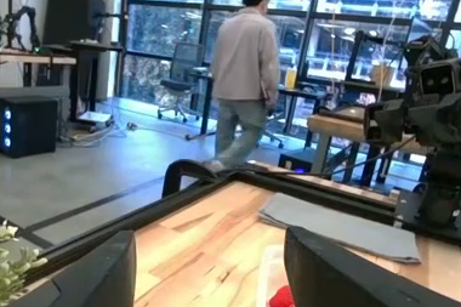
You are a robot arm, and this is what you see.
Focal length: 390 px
**Question:** Tell me the sideways distance I'd have to cover to line up with the red strawberry at (x=280, y=301). (in mm) Number only. Count right as positive.
**Answer:** 99

**Question:** To have my jaws aim straight at the red strawberry at (x=280, y=301), which way in my camera view: up or down?
**Answer:** down

**Question:** Please estimate how far the red strawberry at (x=280, y=301) lies ahead of the gripper tips along its pointing axis. (in mm) Number only.
**Answer:** 236

